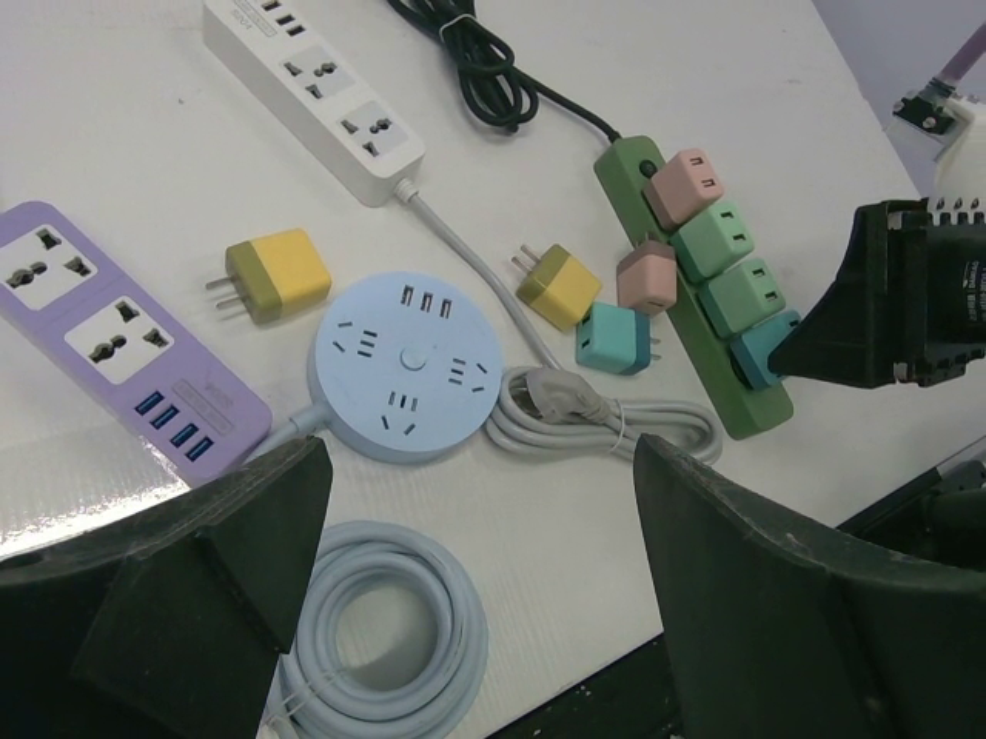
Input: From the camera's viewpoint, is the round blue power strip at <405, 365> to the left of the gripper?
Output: yes
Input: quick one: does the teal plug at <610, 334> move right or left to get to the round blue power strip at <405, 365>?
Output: left
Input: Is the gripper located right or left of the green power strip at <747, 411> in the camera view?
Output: left
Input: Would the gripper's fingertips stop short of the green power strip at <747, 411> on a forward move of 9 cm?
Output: yes
